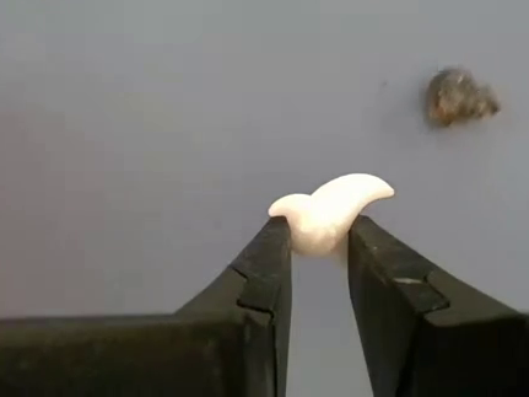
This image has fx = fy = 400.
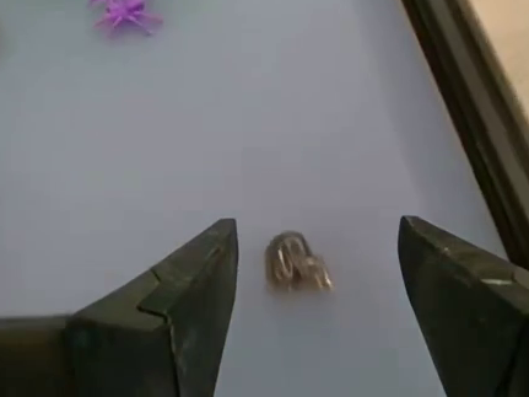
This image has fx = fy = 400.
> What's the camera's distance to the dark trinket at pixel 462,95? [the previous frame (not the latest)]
As far as I can tell, the dark trinket at pixel 462,95 is 15.7 cm from the camera.
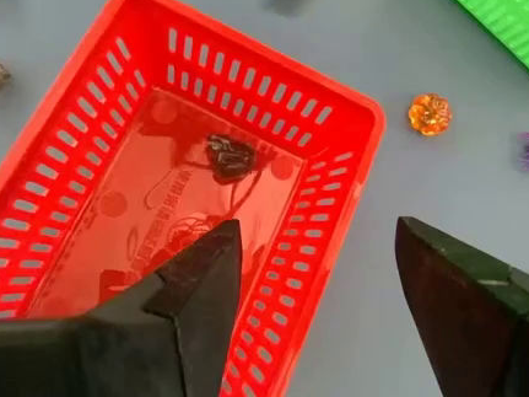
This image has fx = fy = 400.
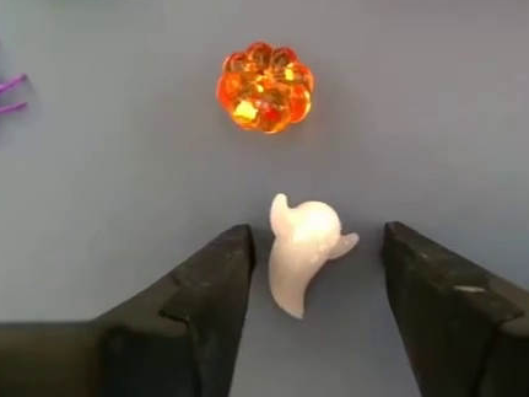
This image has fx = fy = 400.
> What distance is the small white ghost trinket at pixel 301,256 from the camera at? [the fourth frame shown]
Measured from the camera, the small white ghost trinket at pixel 301,256 is 9.6 cm away.
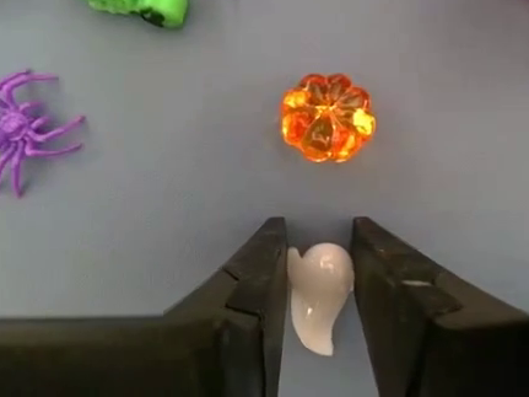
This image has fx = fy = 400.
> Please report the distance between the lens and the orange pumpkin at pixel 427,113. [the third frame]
The photo places the orange pumpkin at pixel 427,113 at a depth of 22.2 cm.
